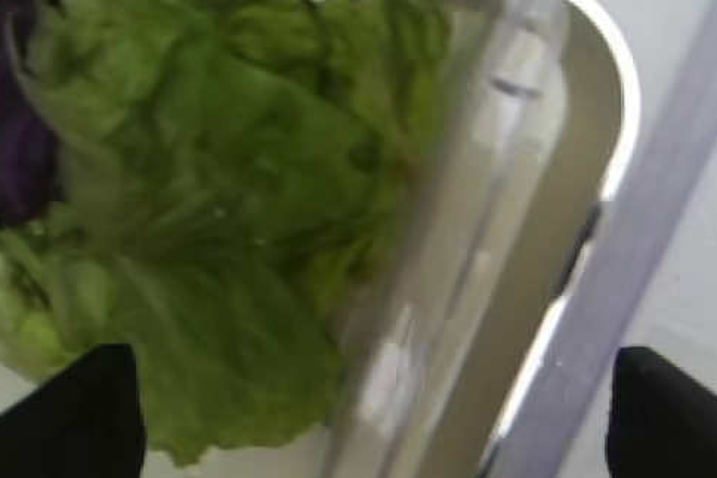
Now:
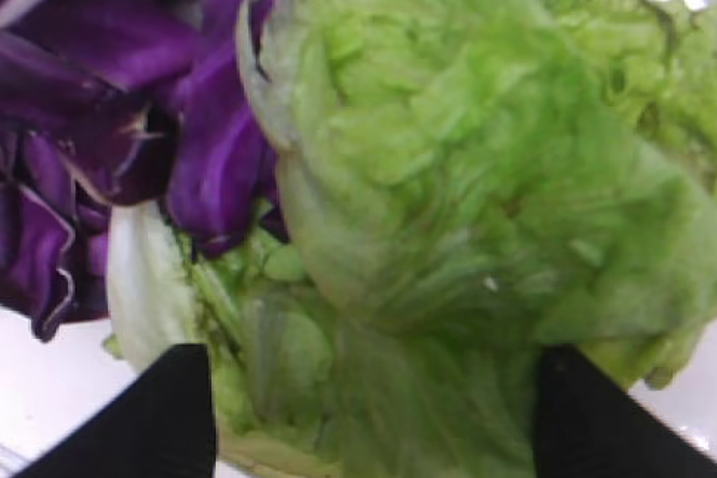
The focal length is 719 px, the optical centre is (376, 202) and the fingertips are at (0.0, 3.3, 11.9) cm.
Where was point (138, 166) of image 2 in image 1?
out of view
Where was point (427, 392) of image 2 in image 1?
[184, 304]
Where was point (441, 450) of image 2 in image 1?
[199, 347]
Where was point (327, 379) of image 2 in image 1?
[114, 308]
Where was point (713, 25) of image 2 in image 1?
[368, 10]
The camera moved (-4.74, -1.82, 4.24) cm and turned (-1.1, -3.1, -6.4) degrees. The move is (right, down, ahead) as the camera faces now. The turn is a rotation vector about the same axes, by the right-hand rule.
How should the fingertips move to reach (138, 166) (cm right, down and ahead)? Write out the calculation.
Match in image 1: out of view, so can't triangulate
Depth by eye ~ 13.1 cm
Right of the camera = (x - centre x) * depth / focal length = (138 - 376) * 13.1 / 719 = -4.3 cm
Down from the camera = (y - centre y) * depth / focal length = (166 - 202) * 13.1 / 719 = -0.7 cm
From the fingertips = (right, down, depth) - fingertips = (-4.3, -0.7, 13.1) - (0.0, 3.3, 11.9) = (-4.3, -4.0, 1.2) cm
Is that point where the fingertips would close? no
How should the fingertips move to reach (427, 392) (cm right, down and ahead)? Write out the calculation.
Match in image 1: (184, 304)
Lens distortion: small
With the camera's turn undone = (184, 304) rotated by (1.1, 3.1, 6.4) degrees = (216, 269)
Parallax in x = 216 - 427 = -211 px
Pixels from centre = 216 - 376 = -160 px
Depth = (focal length * move right - pixels from centre * move ahead) / parallax = (719 * (-4.74) - (-160) * 4.24) / (-211) = (-3408.06 - (-678.4)) / (-211) = -2729.66 / (-211) = 12.9 cm
Right of the camera = (x - centre x) * depth / focal length = (427 - 376) * 12.9 / 719 = 0.9 cm
Down from the camera = (y - centre y) * depth / focal length = (392 - 202) * 12.9 / 719 = 3.4 cm
From the fingertips = (right, down, depth) - fingertips = (0.9, 3.4, 12.9) - (0.0, 3.3, 11.9) = (0.9, 0.1, 1.0) cm
Is that point where the fingertips would close? maybe
